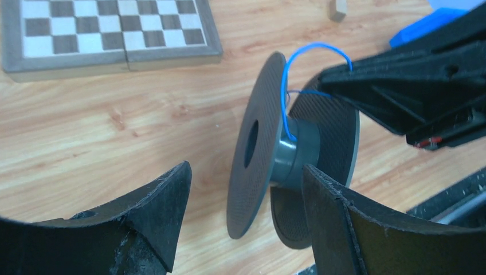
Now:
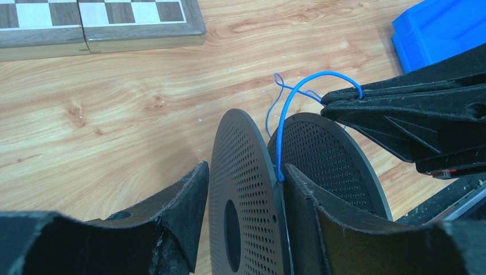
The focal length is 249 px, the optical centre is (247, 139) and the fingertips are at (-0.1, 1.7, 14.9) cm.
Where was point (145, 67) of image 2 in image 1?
[172, 82]
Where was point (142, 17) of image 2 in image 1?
[171, 41]
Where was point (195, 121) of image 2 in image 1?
[213, 126]
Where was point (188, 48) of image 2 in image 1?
[208, 66]
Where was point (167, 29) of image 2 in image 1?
[191, 51]
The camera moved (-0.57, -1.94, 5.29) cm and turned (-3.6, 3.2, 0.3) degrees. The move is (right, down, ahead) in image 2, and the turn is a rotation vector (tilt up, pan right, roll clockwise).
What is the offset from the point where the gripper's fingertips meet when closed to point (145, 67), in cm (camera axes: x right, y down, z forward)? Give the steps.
Same point in image 1: (172, 82)
Lens distortion: small, but the shift is too small to rely on once the turn is undone
Depth by eye: about 31.7 cm
Right of the camera: about -13.1 cm
Down from the camera: about -9.3 cm
From the fingertips = (right, down, depth) - fingertips = (-13.1, -9.3, 31.7) - (-0.1, 1.7, 14.9) = (-13.0, -11.0, 16.8) cm
Between the fingers? no
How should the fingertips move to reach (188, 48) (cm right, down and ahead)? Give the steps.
Same point in image 1: (208, 66)
Lens distortion: small
With the camera's turn undone = (208, 66) rotated by (3.6, -3.2, -0.3) degrees = (192, 48)
Shift in x = 192 - 188 = 4 px, too small to triangulate
Depth by eye: about 34.3 cm
Right of the camera = (x - centre x) * depth / focal length = (188 - 247) * 34.3 / 249 = -8.1 cm
Down from the camera = (y - centre y) * depth / focal length = (48 - 139) * 34.3 / 249 = -12.5 cm
From the fingertips = (right, down, depth) - fingertips = (-8.1, -12.5, 34.3) - (-0.1, 1.7, 14.9) = (-8.0, -14.2, 19.4) cm
Between the fingers? no
